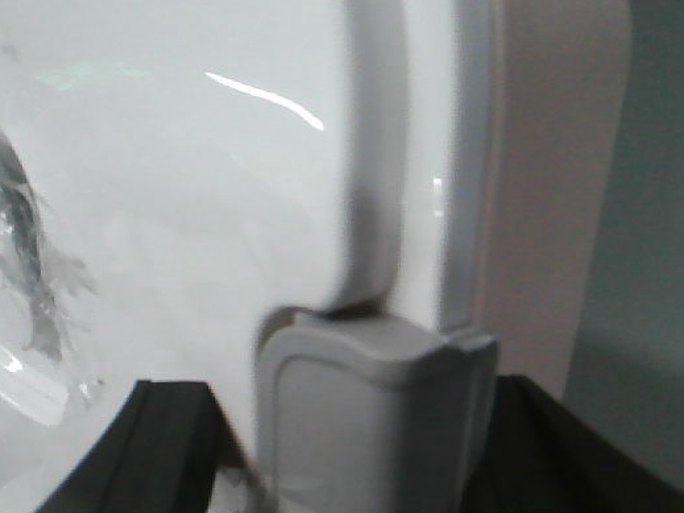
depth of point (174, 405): 4 in
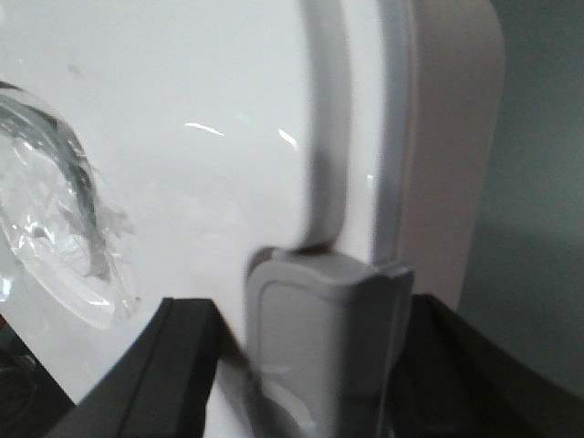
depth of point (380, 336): 3 in
